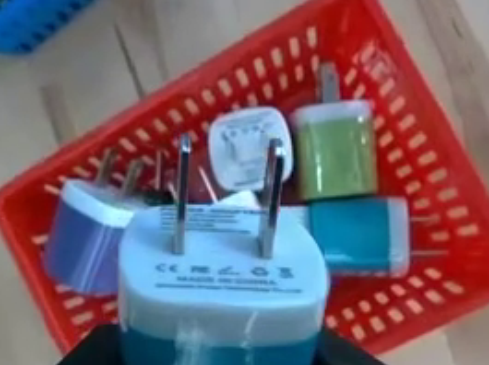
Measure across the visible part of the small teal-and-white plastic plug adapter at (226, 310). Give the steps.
Physical size ≈ 2.8 cm
Edges: (120, 310), (323, 310)
Size in pixels = 323 − 120 = 203 px
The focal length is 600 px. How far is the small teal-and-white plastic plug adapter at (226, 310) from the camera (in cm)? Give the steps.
Distance = focal length × physical size ÷ size in pixels = 600 × 2.8 ÷ 203 = 8.3 cm
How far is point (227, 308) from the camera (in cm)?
7.8
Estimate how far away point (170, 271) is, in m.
0.08
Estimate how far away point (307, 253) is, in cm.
8.8
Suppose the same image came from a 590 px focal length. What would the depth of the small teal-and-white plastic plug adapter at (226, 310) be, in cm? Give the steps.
Distance = focal length × physical size ÷ size in pixels = 590 × 2.8 ÷ 203 = 8.1 cm
